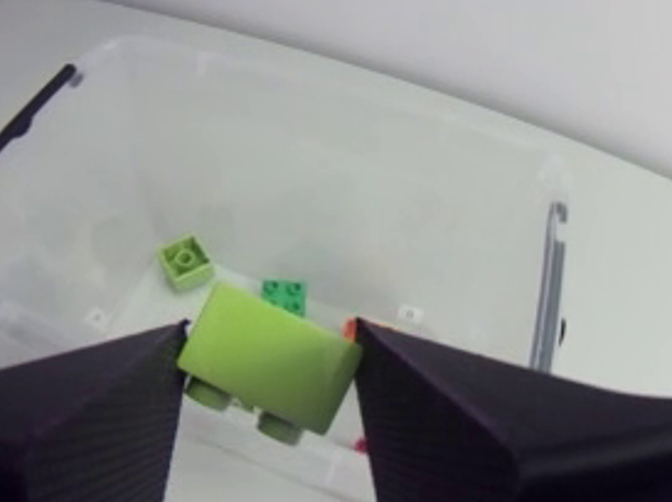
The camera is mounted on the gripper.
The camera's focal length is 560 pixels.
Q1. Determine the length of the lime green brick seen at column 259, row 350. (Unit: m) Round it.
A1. 0.03 m.

